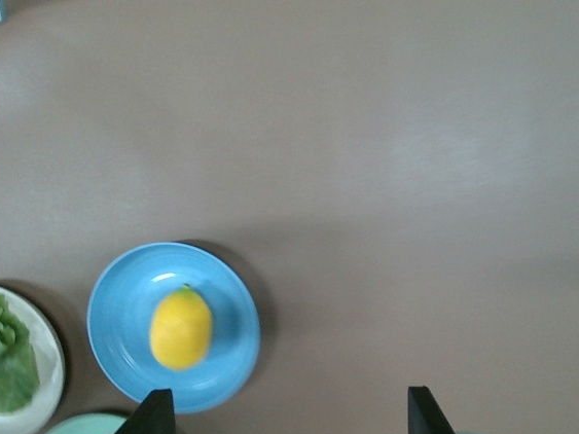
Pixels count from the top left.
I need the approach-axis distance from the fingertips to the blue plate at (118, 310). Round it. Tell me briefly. About 29 centimetres.
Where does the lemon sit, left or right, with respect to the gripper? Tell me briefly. My answer: left.
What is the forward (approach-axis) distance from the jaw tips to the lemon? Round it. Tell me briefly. About 24 centimetres.
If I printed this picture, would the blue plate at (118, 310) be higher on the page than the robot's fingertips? Yes.
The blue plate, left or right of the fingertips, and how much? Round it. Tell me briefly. 22 centimetres to the left, more or less.
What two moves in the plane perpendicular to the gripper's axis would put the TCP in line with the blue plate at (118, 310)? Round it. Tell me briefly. Go 22 centimetres to the left and 5 centimetres down.
